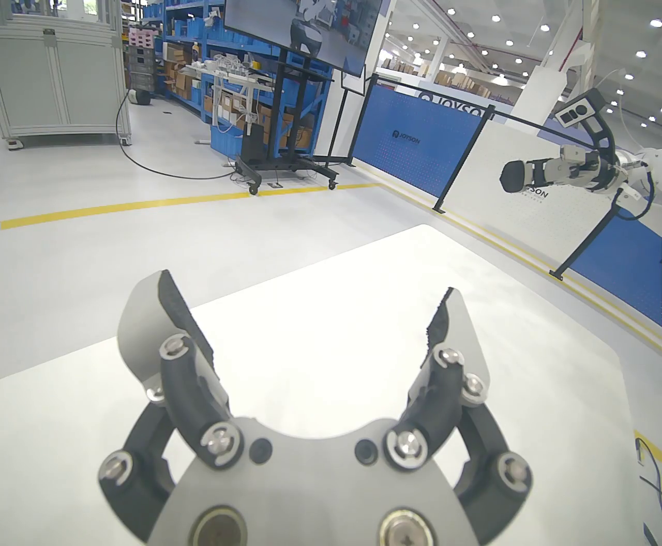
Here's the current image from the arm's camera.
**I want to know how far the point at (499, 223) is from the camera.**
From the viewpoint of this photo, the point at (499, 223) is 2709 millimeters away.

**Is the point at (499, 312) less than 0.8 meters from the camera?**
Yes.

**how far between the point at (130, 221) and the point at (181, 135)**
Measured point to point, the point at (130, 221) and the point at (181, 135) are 2073 millimeters apart.

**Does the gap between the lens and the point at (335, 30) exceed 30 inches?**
Yes.

